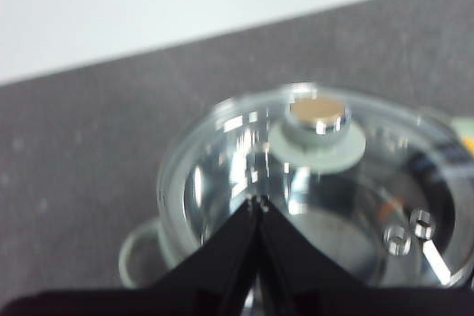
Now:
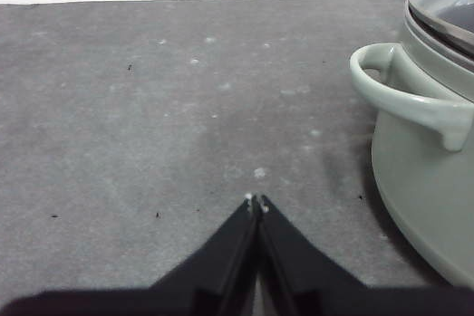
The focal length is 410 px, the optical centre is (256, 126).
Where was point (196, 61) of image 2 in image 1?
[7, 178]
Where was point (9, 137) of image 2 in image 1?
out of view
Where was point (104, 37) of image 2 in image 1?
out of view
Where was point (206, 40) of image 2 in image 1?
[13, 146]
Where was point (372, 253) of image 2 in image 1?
out of view
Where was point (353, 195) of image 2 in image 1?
hidden
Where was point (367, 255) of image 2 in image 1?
out of view
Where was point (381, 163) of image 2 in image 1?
hidden
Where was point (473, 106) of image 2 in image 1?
hidden
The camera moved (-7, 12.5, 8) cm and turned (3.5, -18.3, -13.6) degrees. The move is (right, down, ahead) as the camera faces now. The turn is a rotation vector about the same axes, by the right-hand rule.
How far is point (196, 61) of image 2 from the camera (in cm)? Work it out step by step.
Same point in image 1: (7, 178)
Lens distortion: small
Corrected for the turn = (7, 178) rotated by (-3.5, 18.3, 13.6) degrees = (153, 157)
Parallax in y = 157 − 61 = 96 px
Pixels from centre = 157 − 126 = 31 px
Depth = (focal length × move down − pixels from centre × move ahead) ÷ parallax = (410 × 12.5 − 31 × 8) ÷ 96 = (5125 − 248) ÷ 96 = 4877 ÷ 96 = 50.8 cm
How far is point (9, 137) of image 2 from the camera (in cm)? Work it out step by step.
Same point in image 1: out of view, so can't triangulate
Estimated depth ≈ 37.3 cm
